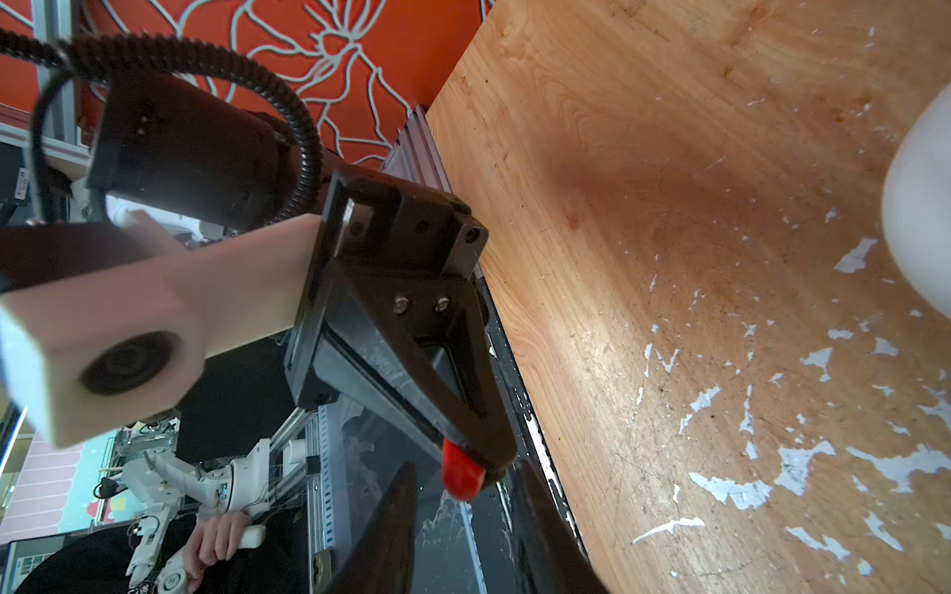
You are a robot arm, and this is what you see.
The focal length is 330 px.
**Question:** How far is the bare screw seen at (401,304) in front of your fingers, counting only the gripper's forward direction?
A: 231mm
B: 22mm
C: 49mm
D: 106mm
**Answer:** C

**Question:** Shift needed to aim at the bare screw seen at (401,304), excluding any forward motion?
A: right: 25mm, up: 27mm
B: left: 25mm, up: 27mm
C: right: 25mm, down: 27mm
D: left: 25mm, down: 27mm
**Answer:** B

